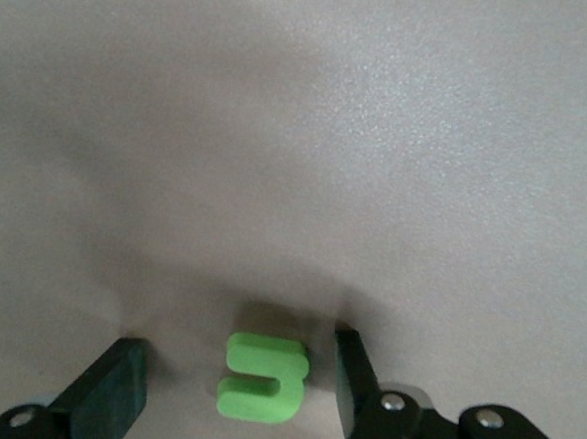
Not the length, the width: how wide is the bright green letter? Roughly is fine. 0.02 meters
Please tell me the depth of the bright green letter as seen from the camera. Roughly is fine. 0.15 meters
